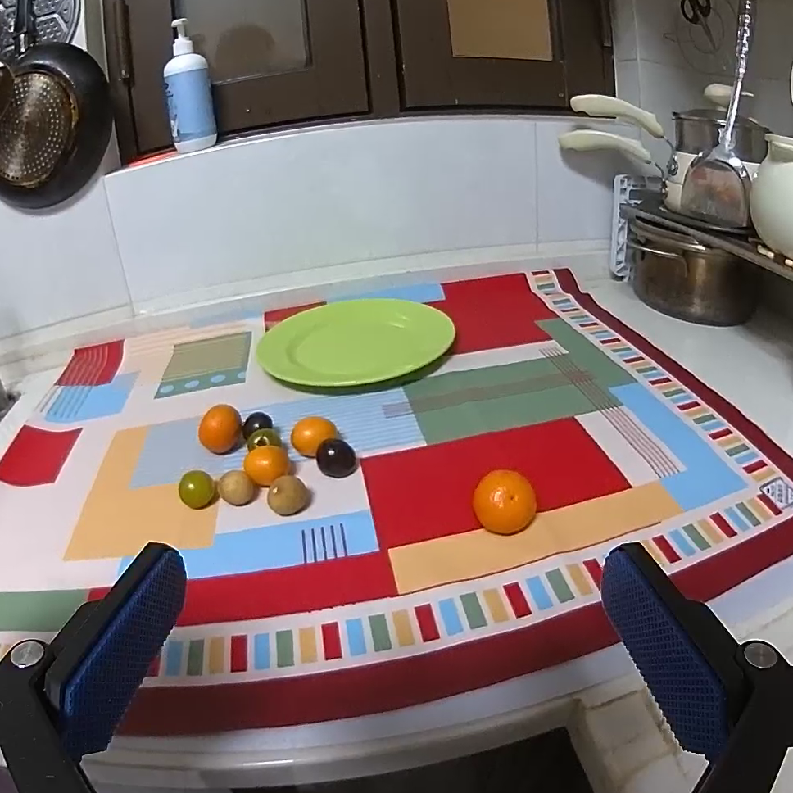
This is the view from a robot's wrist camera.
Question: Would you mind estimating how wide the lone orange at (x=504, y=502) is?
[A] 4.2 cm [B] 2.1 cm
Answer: A

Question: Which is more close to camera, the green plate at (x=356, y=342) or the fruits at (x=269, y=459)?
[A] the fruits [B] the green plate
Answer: A

